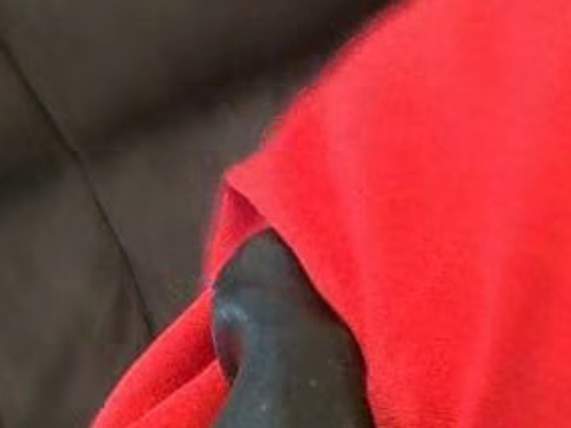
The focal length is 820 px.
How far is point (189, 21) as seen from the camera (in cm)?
51.2

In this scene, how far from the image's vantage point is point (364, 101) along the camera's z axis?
0.09 meters

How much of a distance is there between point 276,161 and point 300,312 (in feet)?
0.09

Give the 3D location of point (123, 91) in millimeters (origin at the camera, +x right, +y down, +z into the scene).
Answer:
(-106, -80, 542)

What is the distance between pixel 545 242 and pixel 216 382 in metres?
0.05

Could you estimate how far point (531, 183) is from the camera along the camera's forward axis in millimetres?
65

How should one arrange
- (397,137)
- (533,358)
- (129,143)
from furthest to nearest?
1. (129,143)
2. (397,137)
3. (533,358)

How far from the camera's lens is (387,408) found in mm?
60

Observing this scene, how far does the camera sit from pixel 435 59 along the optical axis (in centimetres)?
8.3

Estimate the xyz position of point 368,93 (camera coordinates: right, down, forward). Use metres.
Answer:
(0.009, -0.013, 0.086)

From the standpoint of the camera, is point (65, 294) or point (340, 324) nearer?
point (340, 324)

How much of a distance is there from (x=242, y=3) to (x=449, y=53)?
44.2 centimetres

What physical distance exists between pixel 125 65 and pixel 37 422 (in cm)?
27.0

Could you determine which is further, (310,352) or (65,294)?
(65,294)

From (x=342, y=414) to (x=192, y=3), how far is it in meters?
0.47

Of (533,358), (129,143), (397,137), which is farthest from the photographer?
(129,143)

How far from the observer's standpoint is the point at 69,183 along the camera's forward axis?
58.2cm

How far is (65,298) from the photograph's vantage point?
59.0 cm

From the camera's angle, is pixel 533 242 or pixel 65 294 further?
pixel 65 294

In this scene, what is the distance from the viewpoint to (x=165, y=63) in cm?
52.9

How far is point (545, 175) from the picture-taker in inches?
2.53

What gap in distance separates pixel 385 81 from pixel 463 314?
32mm

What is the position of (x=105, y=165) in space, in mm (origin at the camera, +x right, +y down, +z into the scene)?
(-125, -33, 577)
